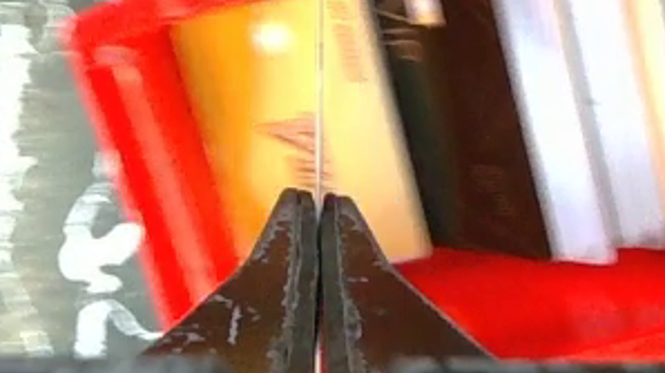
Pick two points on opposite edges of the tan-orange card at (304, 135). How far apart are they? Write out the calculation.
True size ≈ 5.7 cm
Endpoints: (211, 160), (396, 112)
Apparent size = √((396 − 211)² + (160 − 112)²) = 191 px
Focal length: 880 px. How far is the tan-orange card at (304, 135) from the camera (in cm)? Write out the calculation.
Distance from the camera = focal length × true size ÷ apparent size = 880 × 5.7 ÷ 191 = 26.3 cm
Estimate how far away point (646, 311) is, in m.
0.218
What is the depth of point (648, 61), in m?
0.223
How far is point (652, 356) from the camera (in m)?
0.208
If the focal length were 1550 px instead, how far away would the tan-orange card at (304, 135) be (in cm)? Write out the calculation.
Distance from the camera = focal length × true size ÷ apparent size = 1550 × 5.7 ÷ 191 = 46.3 cm
